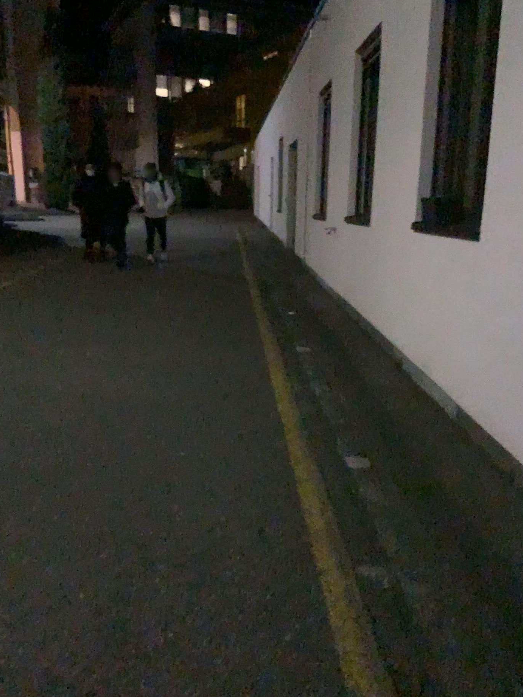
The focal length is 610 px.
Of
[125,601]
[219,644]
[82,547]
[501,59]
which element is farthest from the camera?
[501,59]

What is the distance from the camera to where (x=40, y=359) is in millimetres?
4774

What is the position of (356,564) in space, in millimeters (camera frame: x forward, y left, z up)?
(2378, -369, -837)

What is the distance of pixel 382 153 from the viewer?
487 centimetres

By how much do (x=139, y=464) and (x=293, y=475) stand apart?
785 mm

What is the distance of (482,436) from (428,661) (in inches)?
59.7

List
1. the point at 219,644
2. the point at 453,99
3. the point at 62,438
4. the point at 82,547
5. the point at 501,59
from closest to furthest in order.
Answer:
the point at 219,644 < the point at 82,547 < the point at 501,59 < the point at 62,438 < the point at 453,99

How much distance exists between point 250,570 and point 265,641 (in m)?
0.38

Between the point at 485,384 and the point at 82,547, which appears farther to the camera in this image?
the point at 485,384

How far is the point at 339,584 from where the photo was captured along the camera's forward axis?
2.25 m

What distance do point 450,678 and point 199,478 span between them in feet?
4.97

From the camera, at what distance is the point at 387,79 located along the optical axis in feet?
15.5

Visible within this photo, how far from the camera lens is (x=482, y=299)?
3115 millimetres

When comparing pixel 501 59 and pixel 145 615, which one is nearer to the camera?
pixel 145 615

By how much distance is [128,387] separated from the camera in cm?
427

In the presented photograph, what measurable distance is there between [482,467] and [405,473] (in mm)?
391

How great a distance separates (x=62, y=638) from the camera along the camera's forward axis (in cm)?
193

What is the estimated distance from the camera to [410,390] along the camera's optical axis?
419 cm

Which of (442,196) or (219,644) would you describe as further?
(442,196)

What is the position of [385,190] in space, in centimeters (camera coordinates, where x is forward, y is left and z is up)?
(483, -98, 125)

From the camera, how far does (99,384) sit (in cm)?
429

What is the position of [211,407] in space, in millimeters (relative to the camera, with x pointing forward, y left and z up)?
(3991, 328, -385)

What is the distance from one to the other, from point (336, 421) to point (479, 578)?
5.27ft
